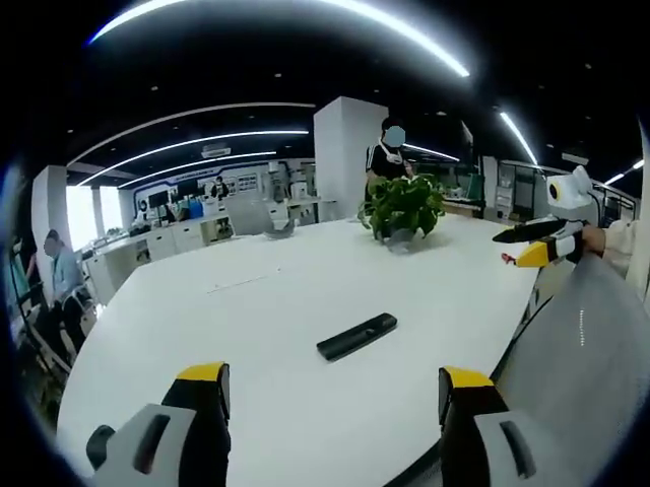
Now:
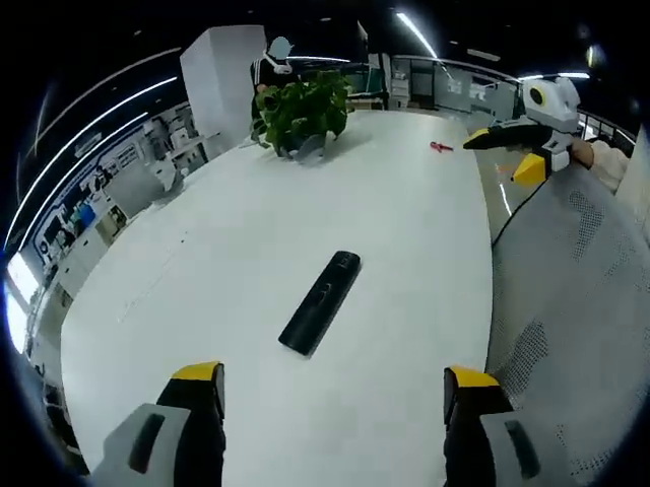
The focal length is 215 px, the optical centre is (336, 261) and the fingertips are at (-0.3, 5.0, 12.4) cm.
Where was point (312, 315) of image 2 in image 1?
[347, 341]
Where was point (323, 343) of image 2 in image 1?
[347, 358]
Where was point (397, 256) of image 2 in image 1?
[426, 328]
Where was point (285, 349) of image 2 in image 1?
[317, 353]
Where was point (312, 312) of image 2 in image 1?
[348, 339]
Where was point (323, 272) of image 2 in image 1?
[368, 321]
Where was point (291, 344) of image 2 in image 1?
[324, 350]
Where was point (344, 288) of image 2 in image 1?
[377, 335]
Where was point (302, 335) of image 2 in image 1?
[334, 347]
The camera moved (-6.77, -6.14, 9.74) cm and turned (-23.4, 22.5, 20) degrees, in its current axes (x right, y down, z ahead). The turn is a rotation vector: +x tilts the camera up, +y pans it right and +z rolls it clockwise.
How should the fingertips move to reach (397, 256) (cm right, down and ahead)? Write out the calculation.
In image 1: (426, 328)
Lens distortion: too large to triangulate
Estimated depth ≈ 30.0 cm
Right of the camera ≈ 8.8 cm
Down from the camera ≈ -0.8 cm
From the fingertips = (right, down, depth) - fingertips = (8.8, -0.8, 30.0) - (-0.3, 5.0, 12.4) = (9.1, -5.8, 17.6) cm
Is that point where the fingertips would close? no
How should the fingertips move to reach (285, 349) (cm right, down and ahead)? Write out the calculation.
In image 1: (317, 353)
Lens distortion: small
Without the rotation = (317, 353) rotated by (23.4, -22.5, -20) degrees = (250, 280)
Shift in y = 280 - 349 = -69 px
Pixels from centre = 280 - 261 = 19 px
Depth = (focal length × move down - pixels from centre × move ahead) / shift = (215 × (-6.14) - 19 × 9.74) / (-69) = (-1320.1 - 185.06) / (-69) = -1505.16 / (-69) = 21.8 cm
Right of the camera ≈ -5.6 cm
Down from the camera ≈ 9.7 cm
From the fingertips = (right, down, depth) - fingertips = (-5.6, 9.7, 21.8) - (-0.3, 5.0, 12.4) = (-5.3, 4.7, 9.4) cm
Is that point where the fingertips would close? no
